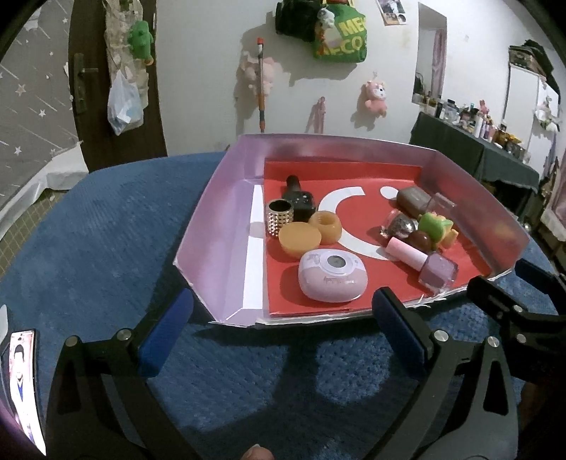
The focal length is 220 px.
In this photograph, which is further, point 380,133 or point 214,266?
point 380,133

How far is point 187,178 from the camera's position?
31.4 cm

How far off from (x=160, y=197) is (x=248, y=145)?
142 millimetres

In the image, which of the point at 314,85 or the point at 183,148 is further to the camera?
the point at 183,148

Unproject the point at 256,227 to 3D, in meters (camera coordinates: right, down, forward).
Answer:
(-0.025, 0.002, 0.226)

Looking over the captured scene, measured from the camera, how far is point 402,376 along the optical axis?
10.6cm

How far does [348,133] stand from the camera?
1364mm

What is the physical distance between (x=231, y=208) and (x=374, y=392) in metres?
0.209

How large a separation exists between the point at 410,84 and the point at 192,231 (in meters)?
1.717

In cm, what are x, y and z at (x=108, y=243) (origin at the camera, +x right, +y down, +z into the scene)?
(-20.2, 2.1, 19.7)

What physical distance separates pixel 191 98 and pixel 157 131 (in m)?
0.307

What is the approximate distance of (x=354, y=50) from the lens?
0.884 metres

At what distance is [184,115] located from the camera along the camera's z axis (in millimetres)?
1214

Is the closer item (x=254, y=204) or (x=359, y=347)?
(x=359, y=347)

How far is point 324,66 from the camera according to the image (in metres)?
1.065

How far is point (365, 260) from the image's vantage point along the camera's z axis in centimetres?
19.1

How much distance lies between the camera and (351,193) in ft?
0.926
